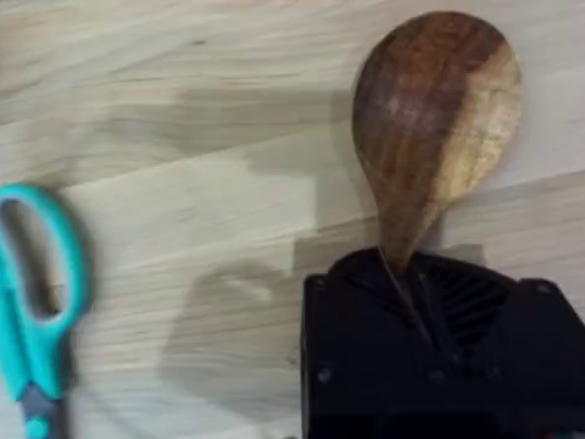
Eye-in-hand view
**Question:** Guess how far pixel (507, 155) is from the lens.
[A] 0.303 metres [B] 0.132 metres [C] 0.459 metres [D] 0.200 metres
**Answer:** [D] 0.200 metres

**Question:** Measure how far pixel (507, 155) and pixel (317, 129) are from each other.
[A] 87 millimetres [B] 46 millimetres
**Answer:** [A] 87 millimetres

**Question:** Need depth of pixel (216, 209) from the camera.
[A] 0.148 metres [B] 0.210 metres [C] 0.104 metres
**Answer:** [B] 0.210 metres

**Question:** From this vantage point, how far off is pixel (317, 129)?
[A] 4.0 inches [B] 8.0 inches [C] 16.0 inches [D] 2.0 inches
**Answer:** [B] 8.0 inches

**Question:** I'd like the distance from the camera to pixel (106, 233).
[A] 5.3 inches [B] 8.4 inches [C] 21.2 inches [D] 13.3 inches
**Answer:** [B] 8.4 inches

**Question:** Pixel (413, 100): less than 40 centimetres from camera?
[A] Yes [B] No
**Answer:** [A] Yes

